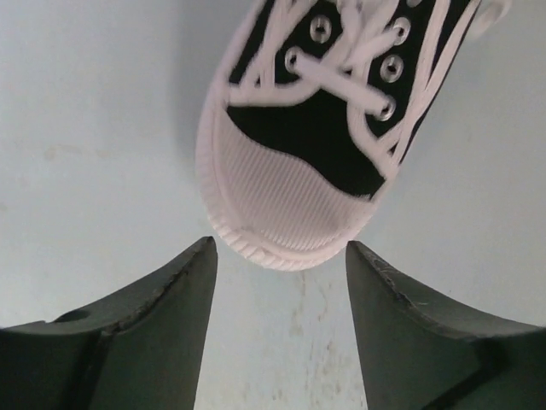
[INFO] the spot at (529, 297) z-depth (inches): 8
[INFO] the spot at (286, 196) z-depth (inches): 6
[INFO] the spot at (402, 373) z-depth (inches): 3
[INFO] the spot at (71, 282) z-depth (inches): 7
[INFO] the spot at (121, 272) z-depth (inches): 7
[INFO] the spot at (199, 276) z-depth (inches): 5
